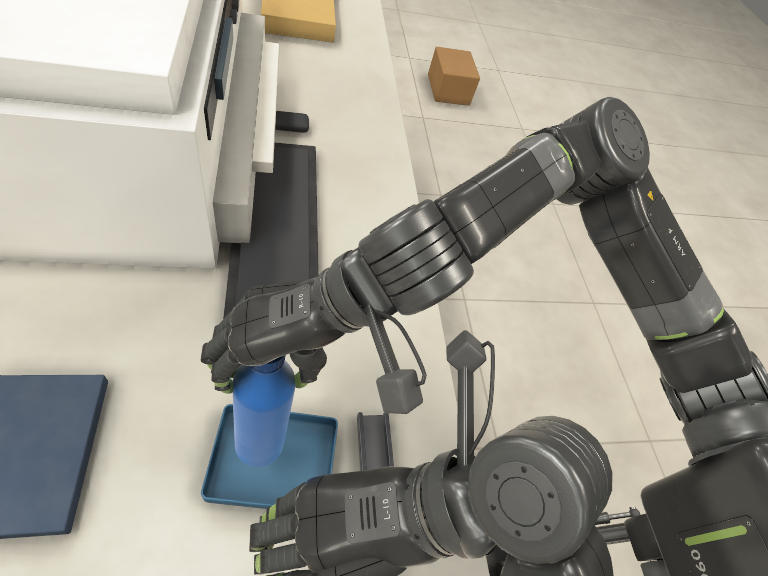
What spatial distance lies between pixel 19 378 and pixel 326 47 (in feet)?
3.935

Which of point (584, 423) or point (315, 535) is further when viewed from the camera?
point (584, 423)

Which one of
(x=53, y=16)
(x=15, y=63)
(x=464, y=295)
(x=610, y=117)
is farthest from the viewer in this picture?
(x=464, y=295)

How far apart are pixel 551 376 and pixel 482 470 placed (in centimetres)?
165.7

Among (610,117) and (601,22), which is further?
(601,22)

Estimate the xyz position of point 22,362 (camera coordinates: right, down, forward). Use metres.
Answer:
(-0.570, 0.117, 0.744)

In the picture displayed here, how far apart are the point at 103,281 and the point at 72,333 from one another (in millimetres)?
110

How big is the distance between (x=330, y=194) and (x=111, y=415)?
623 mm

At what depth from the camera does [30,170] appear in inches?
26.94

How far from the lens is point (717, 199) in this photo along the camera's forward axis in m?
2.709

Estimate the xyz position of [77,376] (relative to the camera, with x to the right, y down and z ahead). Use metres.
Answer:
(-0.470, 0.136, 0.723)

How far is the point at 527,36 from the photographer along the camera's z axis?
11.277 ft

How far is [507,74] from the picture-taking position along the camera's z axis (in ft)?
10.048

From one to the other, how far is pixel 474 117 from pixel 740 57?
297.8 centimetres

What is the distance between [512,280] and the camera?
6.712 feet

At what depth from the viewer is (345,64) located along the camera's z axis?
1410mm

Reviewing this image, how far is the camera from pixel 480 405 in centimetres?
167.6

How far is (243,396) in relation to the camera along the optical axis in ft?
1.526

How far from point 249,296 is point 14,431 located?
492 millimetres

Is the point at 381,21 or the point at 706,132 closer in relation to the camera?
the point at 381,21

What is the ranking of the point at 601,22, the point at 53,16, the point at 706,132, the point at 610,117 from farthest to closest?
the point at 601,22, the point at 706,132, the point at 53,16, the point at 610,117

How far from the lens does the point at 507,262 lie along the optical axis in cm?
210.2

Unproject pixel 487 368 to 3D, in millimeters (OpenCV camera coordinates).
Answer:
(388, 302, 1769)
